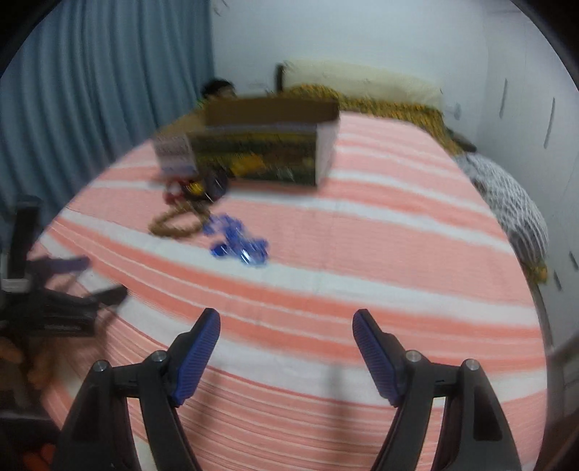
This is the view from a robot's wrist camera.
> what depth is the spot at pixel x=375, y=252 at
20.5 cm.
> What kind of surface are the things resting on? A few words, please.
A striped orange and white cloth
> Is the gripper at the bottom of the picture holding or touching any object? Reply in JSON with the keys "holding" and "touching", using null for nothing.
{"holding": null, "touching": null}
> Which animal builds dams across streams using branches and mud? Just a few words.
The beaver
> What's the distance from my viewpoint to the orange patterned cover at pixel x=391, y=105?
160.0 cm.
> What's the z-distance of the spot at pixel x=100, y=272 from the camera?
19.9 cm.
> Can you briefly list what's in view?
Open box, small blue object, brown curved object, dark red object, striped cloth, curtain, gripper fingers
